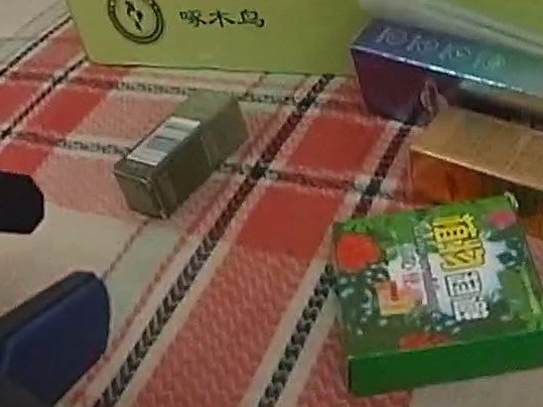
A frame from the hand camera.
Q1. Is the pixel column number of the orange-gold box at [530, 178] higher than that of the image's centre column?
A1. Yes

Q2. To slide the olive box at [182, 153] to the horizontal centre of the photo, which way should it move, left or right?
A2. Right

Q3. Which way should the orange-gold box at [530, 178] slide to reach the nearer side edge of the photo, right or left?
A3. Right

